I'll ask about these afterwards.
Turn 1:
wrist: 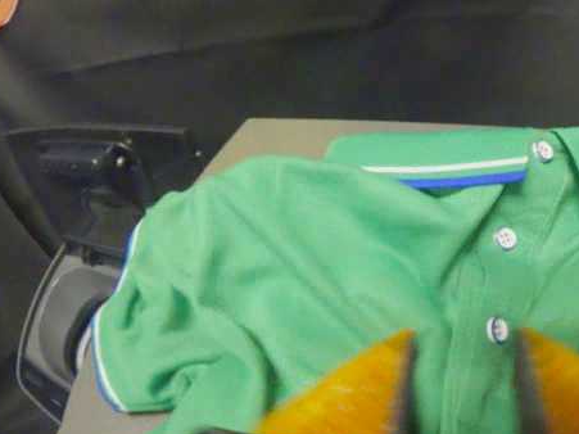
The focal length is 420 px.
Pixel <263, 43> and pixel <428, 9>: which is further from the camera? Pixel <263, 43>.
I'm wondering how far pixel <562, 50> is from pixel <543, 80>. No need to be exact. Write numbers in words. Six centimetres.
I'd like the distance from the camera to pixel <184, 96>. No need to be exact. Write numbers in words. Seventy-one centimetres.
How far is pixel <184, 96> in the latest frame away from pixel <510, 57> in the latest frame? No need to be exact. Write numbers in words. Fifty-four centimetres.
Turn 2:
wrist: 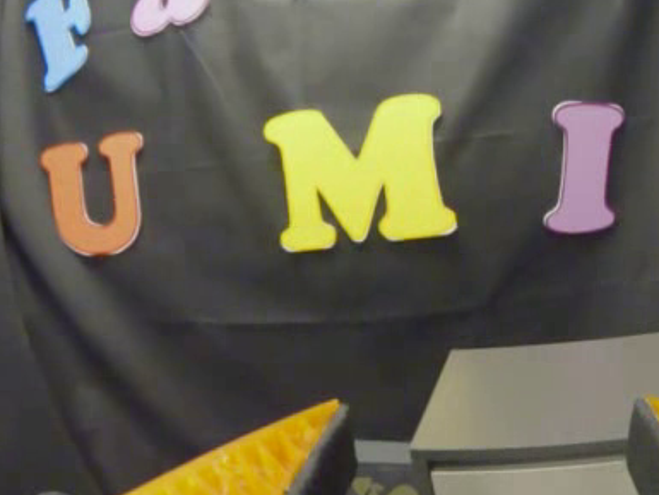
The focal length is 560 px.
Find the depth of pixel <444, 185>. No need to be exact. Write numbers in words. Ninety-six centimetres.
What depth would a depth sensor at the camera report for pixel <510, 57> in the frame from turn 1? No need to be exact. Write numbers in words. Fifty-one centimetres.
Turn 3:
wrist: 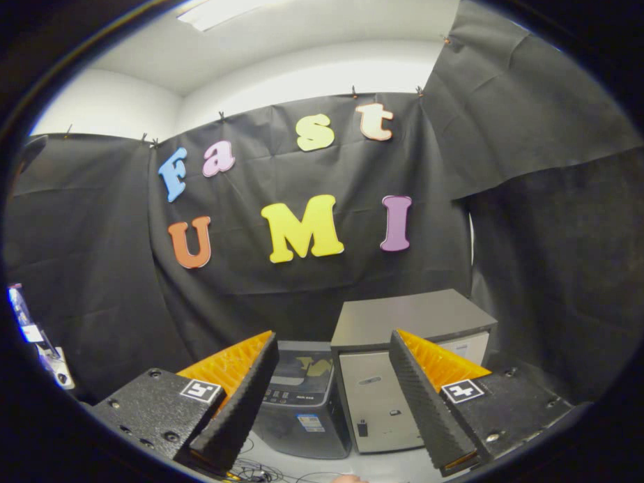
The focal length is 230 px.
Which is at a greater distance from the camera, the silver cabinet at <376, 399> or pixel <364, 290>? Pixel <364, 290>.
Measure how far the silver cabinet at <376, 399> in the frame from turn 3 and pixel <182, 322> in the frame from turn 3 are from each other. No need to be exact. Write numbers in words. One hundred fourteen centimetres.
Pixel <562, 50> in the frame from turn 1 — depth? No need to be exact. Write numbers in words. Forty-seven centimetres.
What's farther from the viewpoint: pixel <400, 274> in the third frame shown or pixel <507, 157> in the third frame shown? Pixel <400, 274> in the third frame shown.
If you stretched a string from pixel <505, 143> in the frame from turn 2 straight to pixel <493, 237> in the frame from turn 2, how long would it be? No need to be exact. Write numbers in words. Nineteen centimetres.
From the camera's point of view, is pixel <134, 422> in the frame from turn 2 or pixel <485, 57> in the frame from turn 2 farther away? Pixel <134, 422> in the frame from turn 2.
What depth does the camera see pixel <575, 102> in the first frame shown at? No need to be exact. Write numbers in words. Fifty-two centimetres.
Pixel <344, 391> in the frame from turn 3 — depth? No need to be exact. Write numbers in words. Thirty-eight centimetres.
